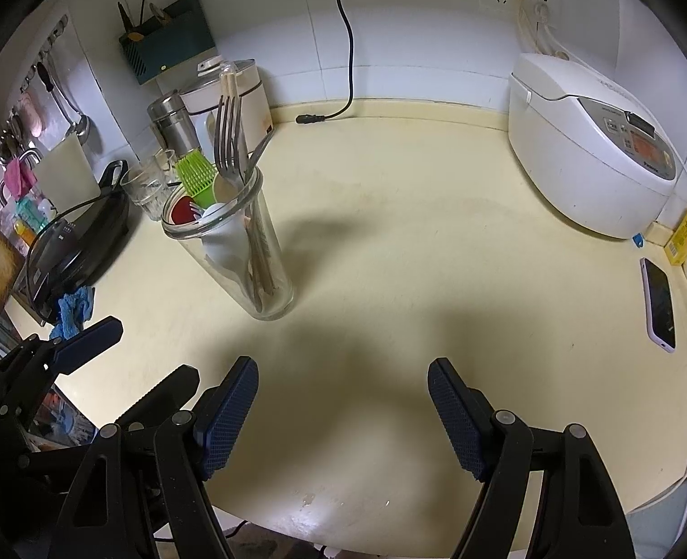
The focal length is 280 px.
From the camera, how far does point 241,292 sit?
24.4 centimetres

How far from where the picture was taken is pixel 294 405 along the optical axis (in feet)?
0.76

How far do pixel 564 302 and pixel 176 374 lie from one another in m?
0.36

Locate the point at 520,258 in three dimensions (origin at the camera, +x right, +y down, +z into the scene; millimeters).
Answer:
(214, -27, 288)

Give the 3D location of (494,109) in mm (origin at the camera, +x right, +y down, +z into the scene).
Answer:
(327, -373, 456)

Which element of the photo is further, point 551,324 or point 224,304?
point 224,304

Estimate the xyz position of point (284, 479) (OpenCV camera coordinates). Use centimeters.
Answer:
(-5.1, 17.2, 19.2)

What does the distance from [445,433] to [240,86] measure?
1.964 feet

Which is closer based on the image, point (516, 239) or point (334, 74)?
point (516, 239)

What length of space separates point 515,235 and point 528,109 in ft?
0.66

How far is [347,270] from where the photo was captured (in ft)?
1.02

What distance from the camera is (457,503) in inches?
6.29

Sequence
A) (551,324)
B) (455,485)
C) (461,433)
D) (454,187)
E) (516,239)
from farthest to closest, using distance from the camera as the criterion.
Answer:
1. (454,187)
2. (516,239)
3. (551,324)
4. (455,485)
5. (461,433)

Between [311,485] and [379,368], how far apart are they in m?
0.12

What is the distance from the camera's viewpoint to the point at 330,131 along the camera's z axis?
20.61 inches

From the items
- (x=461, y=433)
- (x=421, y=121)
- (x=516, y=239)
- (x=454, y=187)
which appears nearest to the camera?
(x=461, y=433)

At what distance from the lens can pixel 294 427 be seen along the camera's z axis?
220mm

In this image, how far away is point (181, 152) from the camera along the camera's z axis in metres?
0.54

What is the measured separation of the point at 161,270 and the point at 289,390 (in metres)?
0.29

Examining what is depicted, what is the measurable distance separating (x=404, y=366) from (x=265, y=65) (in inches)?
25.31

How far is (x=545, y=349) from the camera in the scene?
22.2 centimetres

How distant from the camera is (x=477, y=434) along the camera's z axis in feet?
0.22
